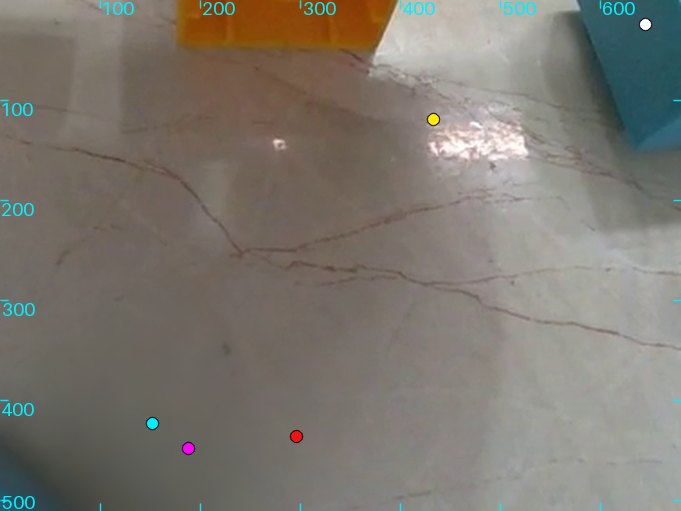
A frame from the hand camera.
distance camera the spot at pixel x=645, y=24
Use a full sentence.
The range from the camera to the spot at pixel x=645, y=24 is 103 millimetres.
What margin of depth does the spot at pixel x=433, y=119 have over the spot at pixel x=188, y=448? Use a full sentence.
The distance from the camera to the spot at pixel x=433, y=119 minus the distance to the spot at pixel x=188, y=448 comes out to 22 millimetres.
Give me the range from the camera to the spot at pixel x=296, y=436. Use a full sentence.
From the lens, the spot at pixel x=296, y=436 is about 91 millimetres away.
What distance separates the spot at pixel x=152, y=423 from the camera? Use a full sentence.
Along the camera's viewing axis, the spot at pixel x=152, y=423 is 88 millimetres out.
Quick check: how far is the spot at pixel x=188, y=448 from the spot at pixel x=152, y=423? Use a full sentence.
The straight-line distance between the spot at pixel x=188, y=448 and the spot at pixel x=152, y=423 is 5 millimetres.
